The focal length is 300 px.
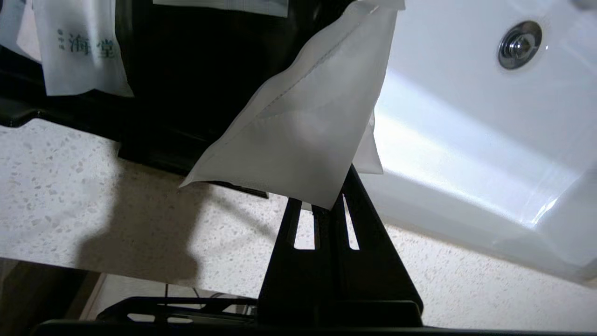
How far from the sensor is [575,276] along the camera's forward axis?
427 mm

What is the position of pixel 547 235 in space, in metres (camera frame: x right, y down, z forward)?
(0.416, 0.107, 0.492)

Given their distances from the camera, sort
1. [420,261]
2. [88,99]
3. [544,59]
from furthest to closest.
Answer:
[544,59] > [420,261] > [88,99]

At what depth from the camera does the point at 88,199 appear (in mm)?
221

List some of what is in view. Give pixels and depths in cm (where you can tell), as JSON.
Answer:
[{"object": "flat translucent sachet", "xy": [303, 122]}, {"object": "sink drain", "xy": [519, 45], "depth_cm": 38.6}]

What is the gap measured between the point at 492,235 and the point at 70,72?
498 mm

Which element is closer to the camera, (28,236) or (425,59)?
(28,236)

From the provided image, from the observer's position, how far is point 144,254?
0.256 m

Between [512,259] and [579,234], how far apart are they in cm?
19.5

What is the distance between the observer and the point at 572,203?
47.5 cm

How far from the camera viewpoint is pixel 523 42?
38.5 centimetres

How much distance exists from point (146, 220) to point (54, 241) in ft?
0.232

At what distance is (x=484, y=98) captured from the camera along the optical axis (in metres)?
0.413

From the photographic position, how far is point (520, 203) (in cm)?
49.7

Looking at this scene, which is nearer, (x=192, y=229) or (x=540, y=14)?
(x=192, y=229)

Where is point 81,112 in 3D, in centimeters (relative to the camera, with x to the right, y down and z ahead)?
(-11.4, -3.1, 16.0)

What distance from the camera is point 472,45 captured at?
0.373m

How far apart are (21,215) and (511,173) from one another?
1.960ft
